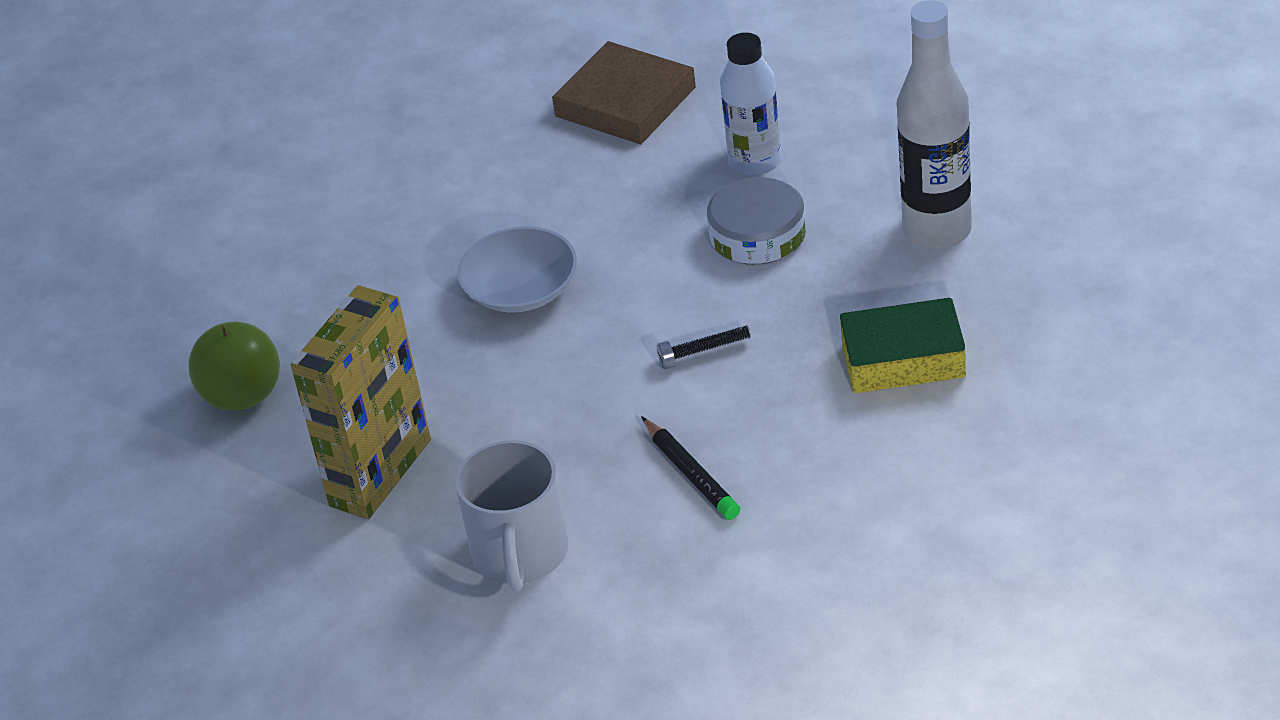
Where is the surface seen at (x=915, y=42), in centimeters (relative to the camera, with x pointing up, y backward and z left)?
(26.0, -214.3, -22.5)

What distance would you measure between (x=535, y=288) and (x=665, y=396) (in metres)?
0.181

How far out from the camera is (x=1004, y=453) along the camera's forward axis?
208.3cm

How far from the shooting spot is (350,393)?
2025 mm

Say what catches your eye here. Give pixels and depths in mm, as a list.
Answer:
- can (756, 220): 2266 mm
- bottle (933, 137): 2183 mm

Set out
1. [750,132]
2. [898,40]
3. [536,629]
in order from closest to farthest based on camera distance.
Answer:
[536,629]
[750,132]
[898,40]

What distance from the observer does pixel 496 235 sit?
230.2cm

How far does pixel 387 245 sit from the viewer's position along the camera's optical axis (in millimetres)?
2348

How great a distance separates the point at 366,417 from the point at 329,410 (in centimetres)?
4.1

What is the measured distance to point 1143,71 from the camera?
2414mm

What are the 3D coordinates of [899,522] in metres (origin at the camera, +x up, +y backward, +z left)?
(-0.127, -2.041, -0.202)

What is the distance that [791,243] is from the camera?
2.270 m

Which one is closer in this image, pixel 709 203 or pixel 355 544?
pixel 355 544

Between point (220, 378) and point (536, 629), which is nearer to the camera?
point (536, 629)

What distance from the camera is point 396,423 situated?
210.2 centimetres

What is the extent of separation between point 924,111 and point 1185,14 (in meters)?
0.426

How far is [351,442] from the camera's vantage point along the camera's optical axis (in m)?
2.046

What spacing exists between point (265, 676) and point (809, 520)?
43.7cm
